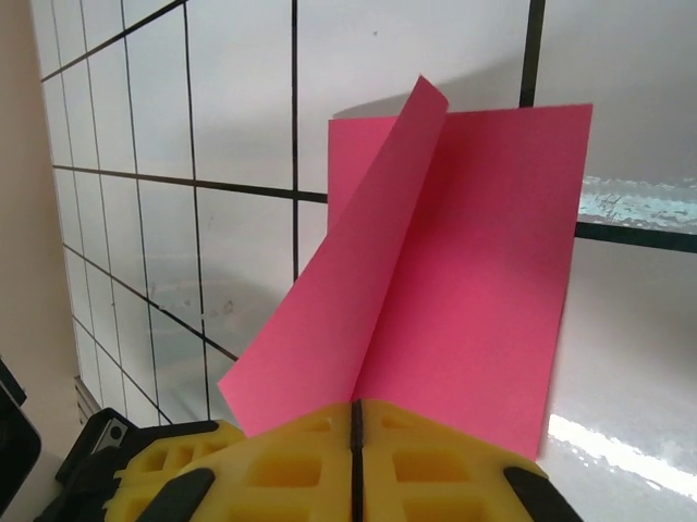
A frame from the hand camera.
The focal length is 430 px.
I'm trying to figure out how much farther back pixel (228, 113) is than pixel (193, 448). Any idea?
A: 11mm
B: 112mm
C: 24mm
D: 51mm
D
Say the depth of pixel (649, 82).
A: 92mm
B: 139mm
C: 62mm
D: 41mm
A
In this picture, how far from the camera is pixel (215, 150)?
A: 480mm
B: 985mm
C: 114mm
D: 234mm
D
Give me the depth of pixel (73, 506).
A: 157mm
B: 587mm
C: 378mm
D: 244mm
A
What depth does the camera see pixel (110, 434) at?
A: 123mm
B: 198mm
B
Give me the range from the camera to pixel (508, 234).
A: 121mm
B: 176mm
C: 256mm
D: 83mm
A
